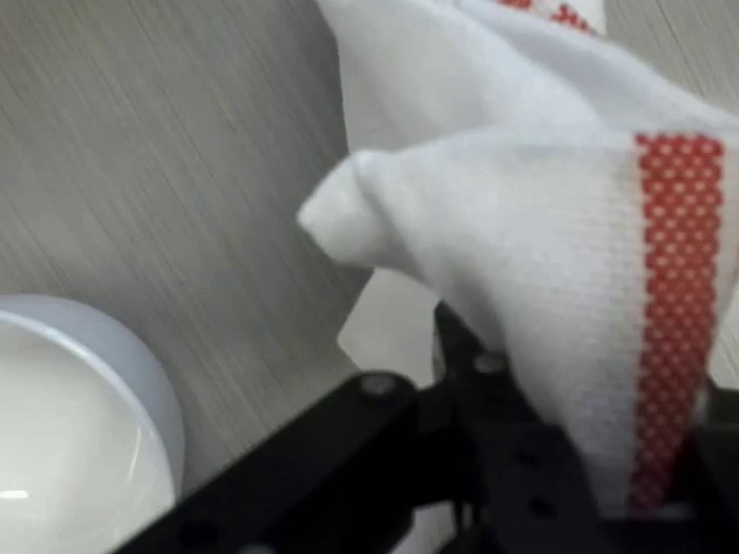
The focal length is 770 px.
Relative to the camera, the surface at (537, 245) sits at a depth of 10.9 centimeters.
Given the surface at (243, 294) and the surface at (676, 369), the farther one from the lens is the surface at (243, 294).
Taking depth into account, the surface at (37, 474) and the surface at (512, 306) are 25.6 centimeters apart.
When the surface at (200, 250) and the surface at (631, 456) are compared by distance to the camera, the closer is the surface at (631, 456).
The actual distance between the surface at (676, 369) and the surface at (200, 250) is close to 23.5 centimeters.
